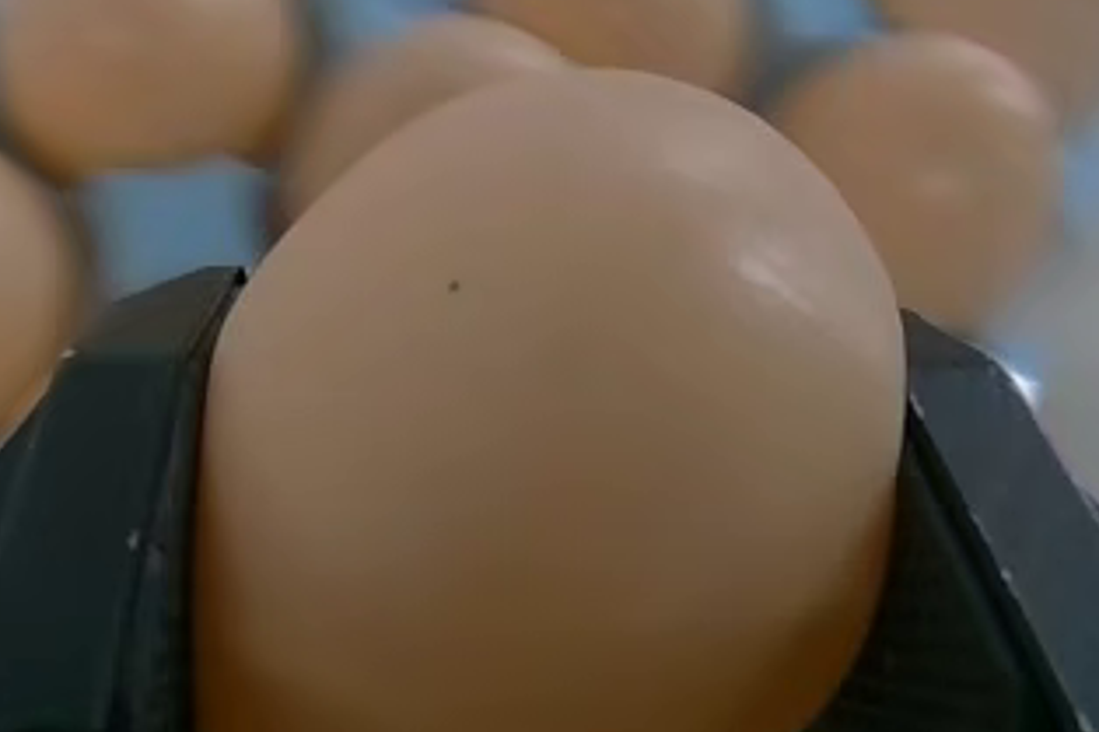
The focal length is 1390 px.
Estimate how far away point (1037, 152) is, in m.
0.187
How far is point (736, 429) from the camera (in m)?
0.068
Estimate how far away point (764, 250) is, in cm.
7.2
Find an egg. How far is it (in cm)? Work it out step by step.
Pixel: (558, 383)
Edges: (199, 475), (891, 514)
Apparent span = sqrt((891 - 199)^2 + (514 - 475)^2) = 693 px
Real span: about 3.6 cm
Distance = focal length * real span / apparent span = 1390 * 3.6 / 693 = 7.2 cm
